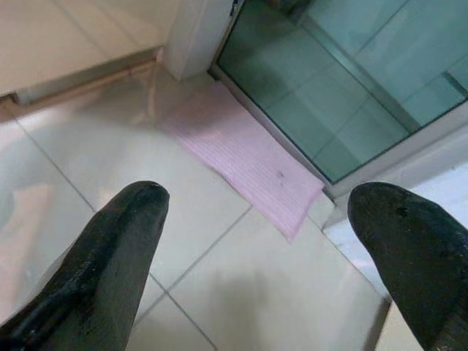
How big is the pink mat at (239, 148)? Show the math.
Physical size: about 54.5 cm
Endpoints: (187, 101), (307, 211)
Size in pixels = sqrt((307 - 187)^2 + (211 - 101)^2) = 163 px
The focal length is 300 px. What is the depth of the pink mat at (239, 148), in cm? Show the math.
Distance = focal length * physical size / size in pixels = 300 * 54.5 / 163 = 100.3 cm
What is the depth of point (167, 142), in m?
0.89
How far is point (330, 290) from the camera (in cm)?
90.9
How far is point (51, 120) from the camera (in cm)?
78.7
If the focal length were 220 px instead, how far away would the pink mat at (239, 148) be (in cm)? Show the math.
Distance = focal length * physical size / size in pixels = 220 * 54.5 / 163 = 73.6 cm
